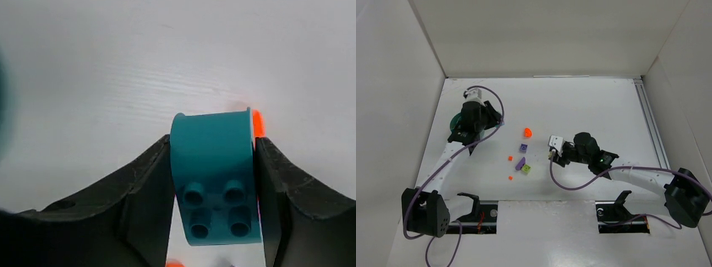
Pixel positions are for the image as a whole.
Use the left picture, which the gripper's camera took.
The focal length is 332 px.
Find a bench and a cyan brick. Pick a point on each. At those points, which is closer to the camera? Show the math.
Bench: pixel (310, 1), depth ~ 41.5 cm
Cyan brick: pixel (213, 178), depth ~ 12.7 cm
Depths: 12.7 < 41.5
Closer to the camera: cyan brick
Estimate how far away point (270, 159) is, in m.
0.110
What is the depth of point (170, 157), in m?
0.125
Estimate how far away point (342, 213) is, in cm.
4.0
